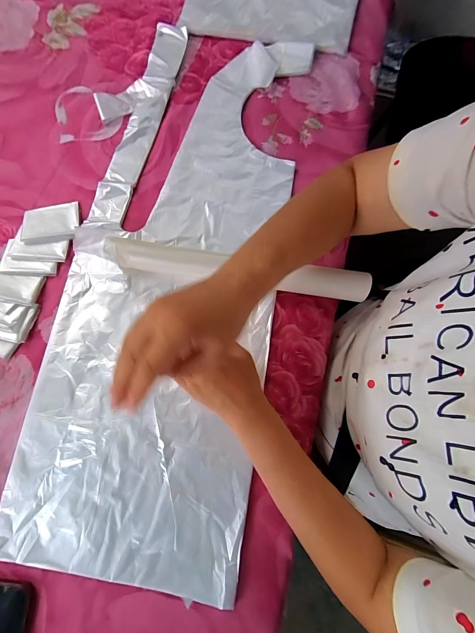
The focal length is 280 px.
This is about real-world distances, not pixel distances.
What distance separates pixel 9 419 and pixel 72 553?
188 millimetres

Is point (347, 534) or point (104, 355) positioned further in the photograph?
point (104, 355)

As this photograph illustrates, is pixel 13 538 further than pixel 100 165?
No

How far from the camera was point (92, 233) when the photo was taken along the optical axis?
0.381 meters

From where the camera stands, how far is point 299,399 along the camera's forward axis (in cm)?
37.6

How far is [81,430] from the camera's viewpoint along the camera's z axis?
32.1cm

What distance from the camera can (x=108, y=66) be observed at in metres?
0.527

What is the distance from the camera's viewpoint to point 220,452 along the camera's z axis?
33.7cm

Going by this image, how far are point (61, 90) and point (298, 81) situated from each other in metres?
0.412

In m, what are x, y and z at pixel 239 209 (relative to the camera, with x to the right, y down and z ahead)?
(-0.002, -0.159, 0.455)

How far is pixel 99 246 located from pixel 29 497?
33.9cm

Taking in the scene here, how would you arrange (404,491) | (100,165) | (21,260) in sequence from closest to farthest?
(404,491) → (21,260) → (100,165)

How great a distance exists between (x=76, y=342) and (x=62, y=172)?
29.1cm

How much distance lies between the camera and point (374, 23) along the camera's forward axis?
597 millimetres

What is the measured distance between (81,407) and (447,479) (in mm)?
378

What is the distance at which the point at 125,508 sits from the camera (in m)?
0.301

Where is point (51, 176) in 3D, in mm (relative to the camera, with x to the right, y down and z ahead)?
(-309, -225, 448)

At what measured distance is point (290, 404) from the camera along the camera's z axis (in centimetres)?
36.9

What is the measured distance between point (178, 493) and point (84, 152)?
1.797 feet

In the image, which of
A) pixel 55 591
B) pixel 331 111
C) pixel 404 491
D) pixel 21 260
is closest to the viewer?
pixel 404 491

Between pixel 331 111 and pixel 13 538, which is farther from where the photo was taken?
pixel 331 111

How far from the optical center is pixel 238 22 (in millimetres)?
571

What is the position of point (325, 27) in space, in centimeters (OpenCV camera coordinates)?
(14.1, -49.2, 57.3)
